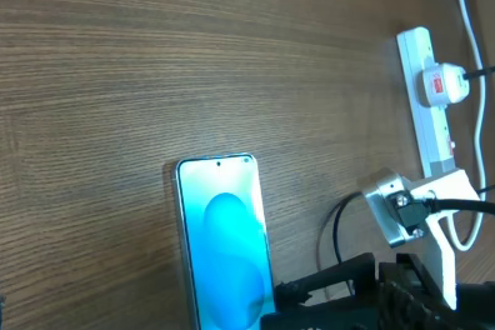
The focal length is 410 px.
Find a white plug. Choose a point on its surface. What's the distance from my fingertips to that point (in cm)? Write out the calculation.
Where the fingertips would meet: at (193, 302), depth ≈ 9.5 cm
White plug: at (448, 89), depth ≈ 47.3 cm
Ahead = object depth - fingertip depth = 47.3 - 9.5 = 37.8 cm
Right of the fingertips ≈ 29.6 cm
Down from the fingertips ≈ -11.5 cm
Total distance = sqrt(ahead^2 + right^2 + down^2) = sqrt(37.8^2 + 29.6^2 + (-11.5)^2) = 49.4 cm
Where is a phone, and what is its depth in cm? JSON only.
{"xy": [223, 221], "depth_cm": 27.7}
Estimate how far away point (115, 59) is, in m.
0.253
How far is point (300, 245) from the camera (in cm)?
33.9
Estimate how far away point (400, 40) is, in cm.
51.5
